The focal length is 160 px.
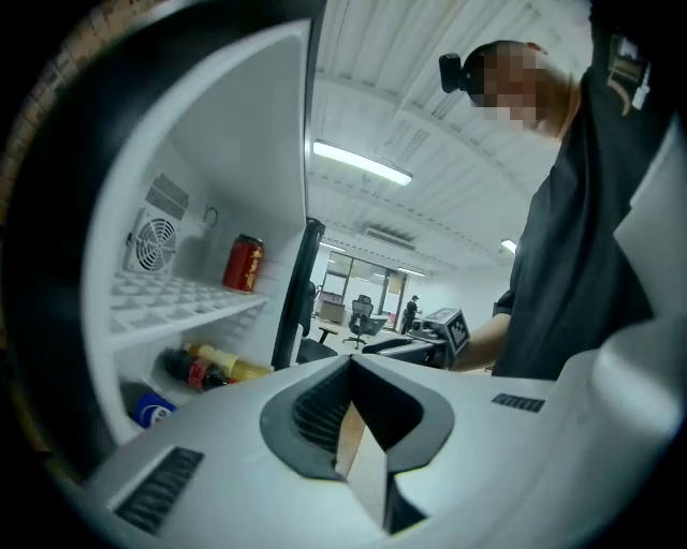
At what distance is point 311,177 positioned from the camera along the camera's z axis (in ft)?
9.451

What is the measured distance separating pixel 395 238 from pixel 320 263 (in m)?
2.266

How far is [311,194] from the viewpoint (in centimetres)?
342.2

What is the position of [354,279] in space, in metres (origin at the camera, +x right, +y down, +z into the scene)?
(0.293, 0.185, 4.855)

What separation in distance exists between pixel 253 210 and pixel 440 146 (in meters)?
2.364

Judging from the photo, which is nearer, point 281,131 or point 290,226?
point 281,131

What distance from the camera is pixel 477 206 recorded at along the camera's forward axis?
2.301m

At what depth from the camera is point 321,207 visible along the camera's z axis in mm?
3876

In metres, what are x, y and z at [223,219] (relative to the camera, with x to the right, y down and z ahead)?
(-0.298, -0.133, 0.333)

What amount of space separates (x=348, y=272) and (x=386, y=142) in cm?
358.6

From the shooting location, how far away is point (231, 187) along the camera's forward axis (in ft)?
0.847

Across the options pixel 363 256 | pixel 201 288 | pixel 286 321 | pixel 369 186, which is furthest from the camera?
pixel 363 256

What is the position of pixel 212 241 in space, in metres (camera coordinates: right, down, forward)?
(-0.317, -0.075, 0.320)

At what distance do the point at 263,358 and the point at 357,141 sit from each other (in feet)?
8.406

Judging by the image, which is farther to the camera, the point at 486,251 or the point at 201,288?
the point at 486,251

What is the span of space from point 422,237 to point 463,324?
4.278 m

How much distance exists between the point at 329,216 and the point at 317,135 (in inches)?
93.36

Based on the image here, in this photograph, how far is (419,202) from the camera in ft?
9.231

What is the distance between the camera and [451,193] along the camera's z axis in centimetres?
228.8

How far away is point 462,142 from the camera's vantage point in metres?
1.366

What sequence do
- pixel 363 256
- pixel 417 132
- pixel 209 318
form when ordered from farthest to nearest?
pixel 363 256, pixel 417 132, pixel 209 318

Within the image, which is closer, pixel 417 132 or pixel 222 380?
pixel 222 380

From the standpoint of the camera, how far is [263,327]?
35.7 centimetres
